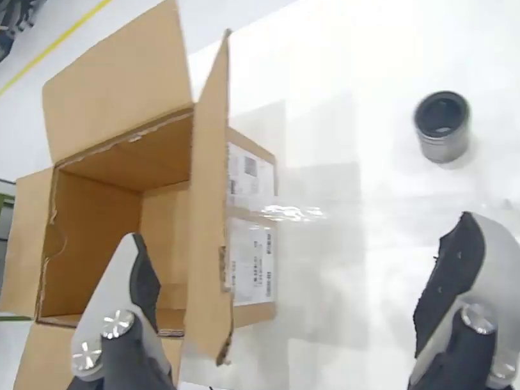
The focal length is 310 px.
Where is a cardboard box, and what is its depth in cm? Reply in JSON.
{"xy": [141, 156], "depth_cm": 42.3}
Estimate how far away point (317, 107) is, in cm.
43.9
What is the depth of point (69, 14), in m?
2.85
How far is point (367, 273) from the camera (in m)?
0.37
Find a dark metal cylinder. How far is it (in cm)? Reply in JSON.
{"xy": [442, 114], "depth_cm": 28.4}
